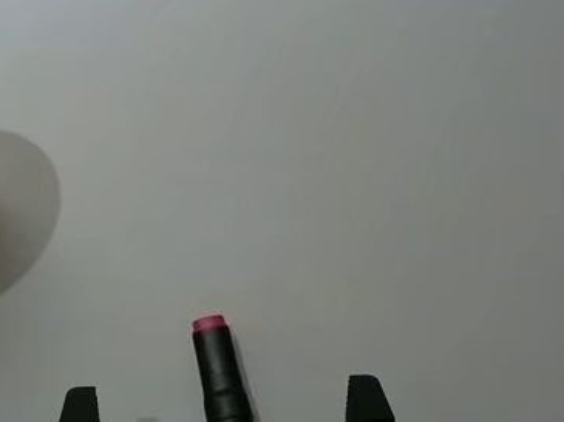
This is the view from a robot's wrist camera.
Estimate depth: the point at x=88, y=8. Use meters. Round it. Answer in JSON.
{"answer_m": 0.31}

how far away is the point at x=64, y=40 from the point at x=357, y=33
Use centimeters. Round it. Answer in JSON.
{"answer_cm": 14}

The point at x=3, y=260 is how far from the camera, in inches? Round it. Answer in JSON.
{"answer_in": 9}

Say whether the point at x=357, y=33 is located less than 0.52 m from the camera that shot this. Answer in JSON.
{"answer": true}

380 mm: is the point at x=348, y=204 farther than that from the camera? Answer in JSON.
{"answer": false}

